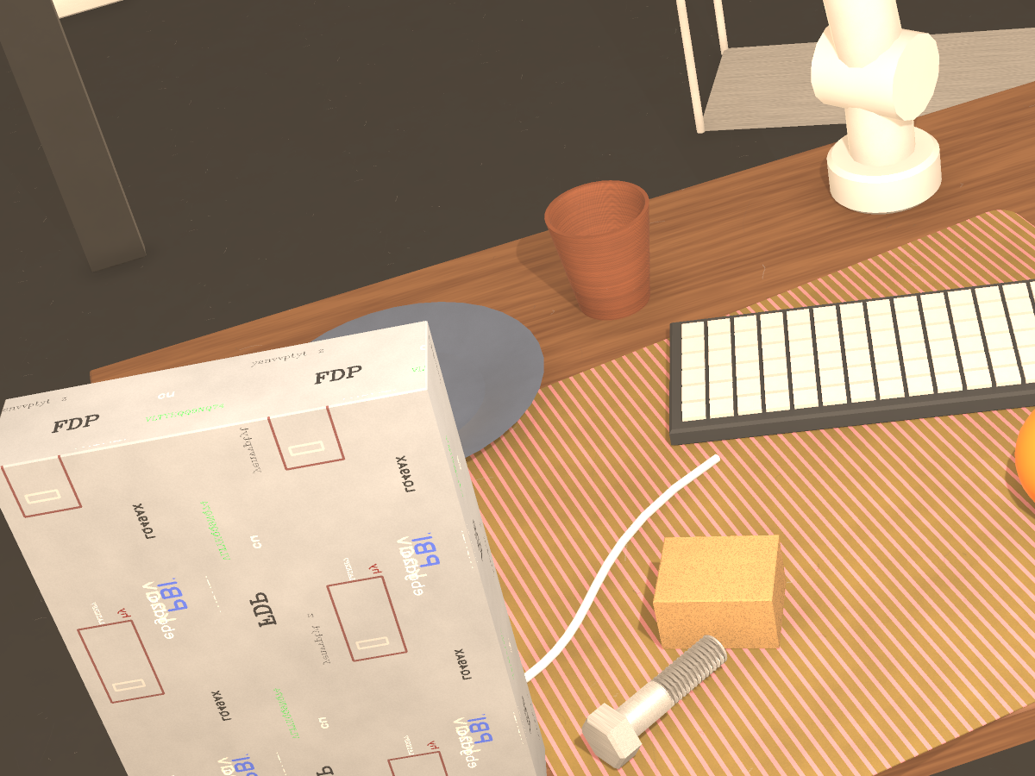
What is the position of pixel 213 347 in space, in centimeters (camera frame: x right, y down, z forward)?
(-24.3, -3.3, 147.4)

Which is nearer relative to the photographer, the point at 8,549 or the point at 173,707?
the point at 173,707

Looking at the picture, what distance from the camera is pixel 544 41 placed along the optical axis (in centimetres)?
323.0

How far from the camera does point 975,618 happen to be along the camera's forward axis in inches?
42.36

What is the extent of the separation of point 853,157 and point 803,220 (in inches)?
2.44

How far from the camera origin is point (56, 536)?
880 millimetres

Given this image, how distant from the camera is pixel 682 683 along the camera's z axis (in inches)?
41.47

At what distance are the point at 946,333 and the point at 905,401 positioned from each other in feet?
0.247

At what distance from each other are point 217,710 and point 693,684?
0.906 ft

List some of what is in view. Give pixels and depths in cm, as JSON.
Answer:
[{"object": "box", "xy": [720, 591], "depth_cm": 107.7}, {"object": "bolt", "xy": [649, 703], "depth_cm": 104.1}]

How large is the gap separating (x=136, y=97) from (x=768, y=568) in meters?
2.524

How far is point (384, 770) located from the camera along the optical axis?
3.231 feet

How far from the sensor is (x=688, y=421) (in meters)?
1.254

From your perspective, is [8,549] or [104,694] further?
[8,549]

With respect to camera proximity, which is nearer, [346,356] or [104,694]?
[346,356]

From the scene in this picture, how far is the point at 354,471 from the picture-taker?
864 millimetres

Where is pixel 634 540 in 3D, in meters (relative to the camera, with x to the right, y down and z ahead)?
(0.075, 0.098, 1.189)

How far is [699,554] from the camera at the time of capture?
3.629 feet
